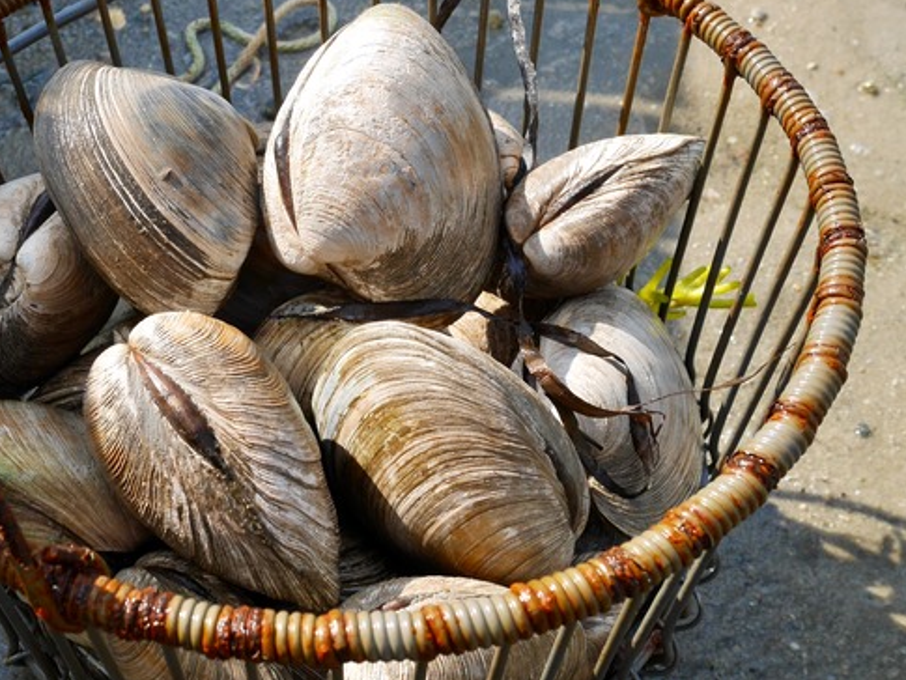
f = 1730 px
Looking at the clam near column 385, row 165, how wide is it?
8.0 cm.
What distance is the pile of clams near column 324, row 340 from the camera at?
58.6 cm.
How far off is the clam near column 385, row 165 from the pile of clams near column 324, row 340?
6.3 cm.
